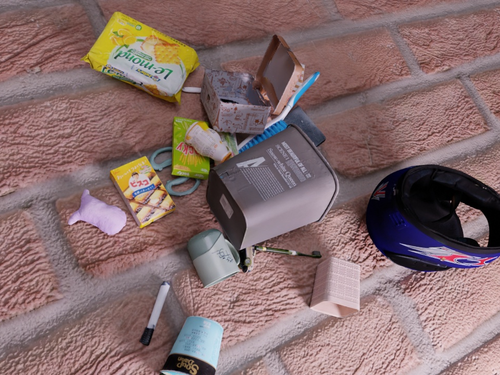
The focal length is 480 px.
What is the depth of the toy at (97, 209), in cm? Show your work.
Edge pixels: (80, 201), (125, 224)
Actual size parallel to the image plane ~ 10.5 cm
Size in pixels = sqrt((125 - 80)**2 + (224 - 201)**2) = 51 px
Distance from the camera = focal length * actual size / size in pixels = 480 * 10.5 / 51 = 98.8 cm
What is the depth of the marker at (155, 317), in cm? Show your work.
Edge pixels: (167, 281), (143, 344)
Actual size parallel to the image plane ~ 13.7 cm
Size in pixels = sqrt((167 - 143)**2 + (344 - 281)**2) = 67 px
Distance from the camera = focal length * actual size / size in pixels = 480 * 13.7 / 67 = 98.1 cm
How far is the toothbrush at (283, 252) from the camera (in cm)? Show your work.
Edge pixels: (253, 248), (321, 255)
Actual size parallel to the image plane ~ 15.8 cm
Size in pixels = sqrt((321 - 253)**2 + (255 - 248)**2) = 68 px
Distance from the camera = focal length * actual size / size in pixels = 480 * 15.8 / 68 = 111.5 cm
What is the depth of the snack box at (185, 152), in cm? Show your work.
Edge pixels: (191, 119), (190, 177)
Actual size parallel to the image plane ~ 13.6 cm
Size in pixels = sqrt((191 - 190)**2 + (177 - 119)**2) = 58 px
Distance from the camera = focal length * actual size / size in pixels = 480 * 13.6 / 58 = 112.6 cm
